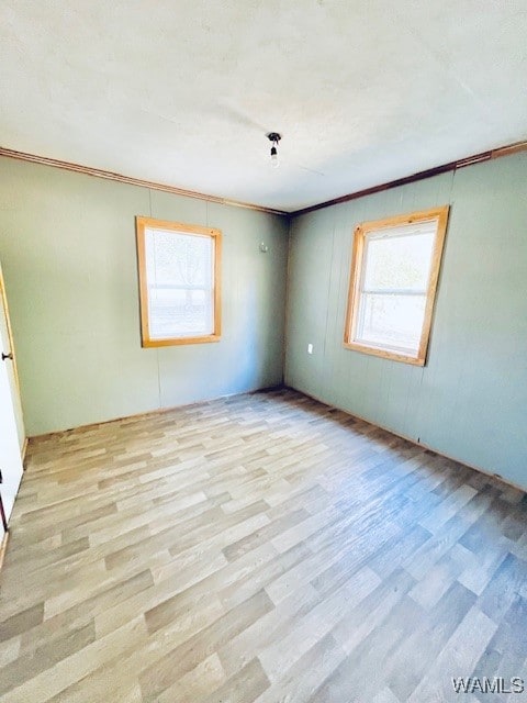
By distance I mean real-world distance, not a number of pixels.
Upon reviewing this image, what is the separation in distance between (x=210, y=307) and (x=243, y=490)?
2.29 meters

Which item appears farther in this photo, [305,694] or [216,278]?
[216,278]

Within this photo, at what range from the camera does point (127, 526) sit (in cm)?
177

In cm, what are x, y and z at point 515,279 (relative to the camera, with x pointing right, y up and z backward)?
(192, 55, -214)

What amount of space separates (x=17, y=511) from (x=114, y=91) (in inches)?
104

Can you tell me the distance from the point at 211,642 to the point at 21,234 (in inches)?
127

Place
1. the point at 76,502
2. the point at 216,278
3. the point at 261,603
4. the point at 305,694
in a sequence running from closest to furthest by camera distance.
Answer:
1. the point at 305,694
2. the point at 261,603
3. the point at 76,502
4. the point at 216,278

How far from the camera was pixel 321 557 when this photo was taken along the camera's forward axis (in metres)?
1.59

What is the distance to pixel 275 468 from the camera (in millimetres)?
2391

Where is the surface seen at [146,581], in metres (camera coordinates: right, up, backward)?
(-0.60, -1.18, -1.44)

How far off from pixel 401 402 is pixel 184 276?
282 centimetres

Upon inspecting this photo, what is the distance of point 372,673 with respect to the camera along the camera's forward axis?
111cm

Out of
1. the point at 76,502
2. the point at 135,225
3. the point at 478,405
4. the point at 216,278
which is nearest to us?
the point at 76,502

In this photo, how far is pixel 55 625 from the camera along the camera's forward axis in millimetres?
1232

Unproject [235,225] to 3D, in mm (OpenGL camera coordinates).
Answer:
(-361, 1621, -3627)

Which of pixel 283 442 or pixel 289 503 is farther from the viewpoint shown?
pixel 283 442

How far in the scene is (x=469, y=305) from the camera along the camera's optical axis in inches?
94.1

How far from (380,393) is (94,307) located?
318cm

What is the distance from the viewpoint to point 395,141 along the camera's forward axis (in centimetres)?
205

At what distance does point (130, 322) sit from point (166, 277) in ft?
2.17

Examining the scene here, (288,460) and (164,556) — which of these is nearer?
(164,556)

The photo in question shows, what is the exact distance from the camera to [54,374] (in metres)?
2.78

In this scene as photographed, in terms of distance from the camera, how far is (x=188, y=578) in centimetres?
146
